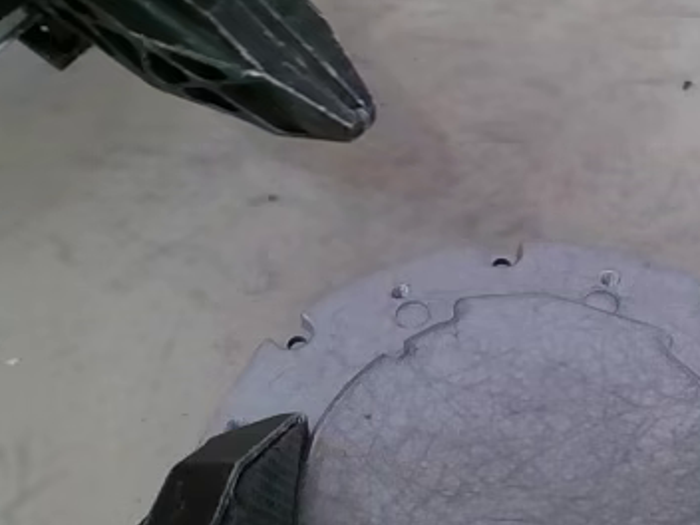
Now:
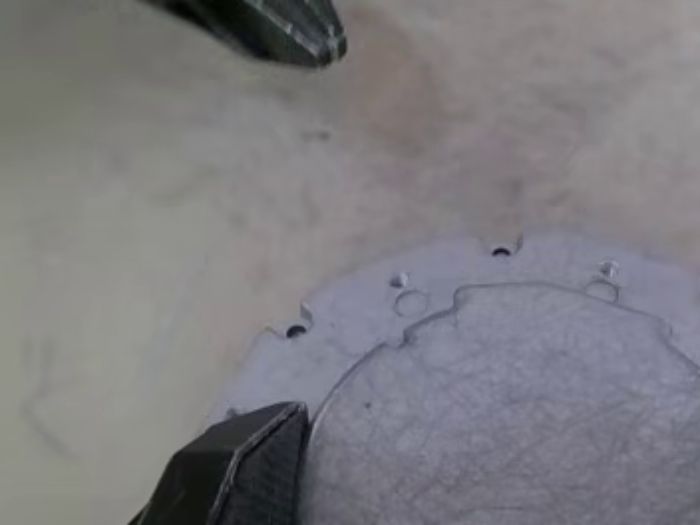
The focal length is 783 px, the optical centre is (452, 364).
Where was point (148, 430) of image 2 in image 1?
hidden
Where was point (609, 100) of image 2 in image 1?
[549, 124]
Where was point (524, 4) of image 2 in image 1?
[452, 41]
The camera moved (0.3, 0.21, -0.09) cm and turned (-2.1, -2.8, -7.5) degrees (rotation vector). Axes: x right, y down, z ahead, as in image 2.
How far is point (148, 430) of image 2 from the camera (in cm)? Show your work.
Match in image 1: hidden, so can't triangulate
Estimated depth ≈ 13.5 cm
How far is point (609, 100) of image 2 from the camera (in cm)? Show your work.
Match in image 1: (549, 124)
Lens distortion: small
With the camera's turn undone = (549, 124) rotated by (2.1, 2.8, 7.5) degrees = (623, 108)
Shift in x = 623 - 609 = 14 px
Pixels from centre = 623 - 452 = 171 px
Depth = (focal length * move right - pixels from centre * move ahead) / shift = (783 * 0.3 - 171 * (-0.09)) / 14 = (234.9 - (-15.39)) / 14 = 250.29 / 14 = 17.9 cm
